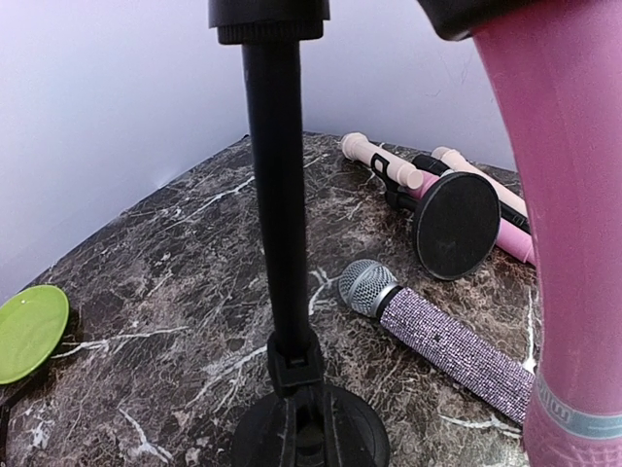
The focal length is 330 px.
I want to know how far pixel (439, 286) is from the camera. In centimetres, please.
32.7

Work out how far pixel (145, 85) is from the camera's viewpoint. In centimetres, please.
50.3

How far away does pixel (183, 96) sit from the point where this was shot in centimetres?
58.3

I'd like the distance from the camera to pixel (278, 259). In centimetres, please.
8.8

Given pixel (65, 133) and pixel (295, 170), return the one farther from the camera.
pixel (65, 133)

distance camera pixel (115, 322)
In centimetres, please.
31.5

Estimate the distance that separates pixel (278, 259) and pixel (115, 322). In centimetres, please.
31.4

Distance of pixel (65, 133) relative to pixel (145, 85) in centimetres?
17.0

